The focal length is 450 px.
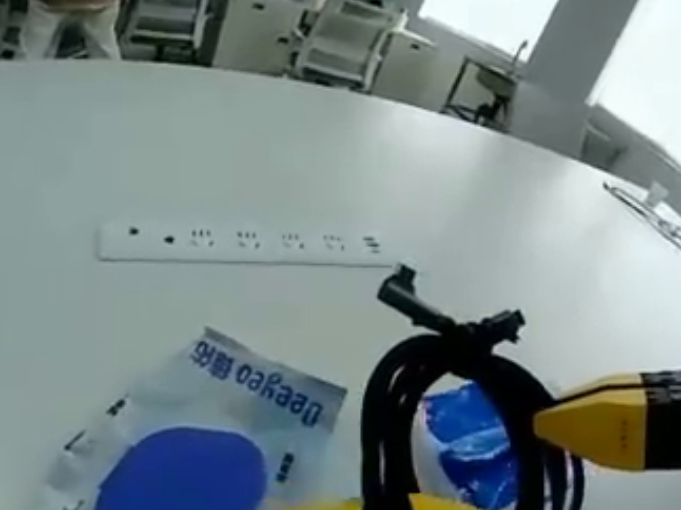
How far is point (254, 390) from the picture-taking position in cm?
24.8

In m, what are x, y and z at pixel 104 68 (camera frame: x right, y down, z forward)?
(-0.438, -0.350, 0.681)

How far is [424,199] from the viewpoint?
58.4cm

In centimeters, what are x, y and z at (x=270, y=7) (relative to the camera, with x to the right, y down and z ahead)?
(-49.2, -164.3, 259.1)

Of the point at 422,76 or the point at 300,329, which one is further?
the point at 422,76

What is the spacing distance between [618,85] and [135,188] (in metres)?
2.725

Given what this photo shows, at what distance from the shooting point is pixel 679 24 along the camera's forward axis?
1.725 meters

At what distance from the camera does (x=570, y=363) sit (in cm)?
38.6

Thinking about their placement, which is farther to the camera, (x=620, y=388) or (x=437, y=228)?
(x=437, y=228)

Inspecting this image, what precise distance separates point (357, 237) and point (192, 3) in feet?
8.943

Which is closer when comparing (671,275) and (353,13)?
(671,275)

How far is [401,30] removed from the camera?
2.890 m

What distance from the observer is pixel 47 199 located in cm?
35.4

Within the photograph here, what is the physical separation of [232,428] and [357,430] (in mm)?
80

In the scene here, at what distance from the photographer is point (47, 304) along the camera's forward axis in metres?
0.264

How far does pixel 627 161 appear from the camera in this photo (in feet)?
6.812

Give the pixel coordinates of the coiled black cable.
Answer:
[464,435]

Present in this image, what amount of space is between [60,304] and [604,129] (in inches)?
106.72
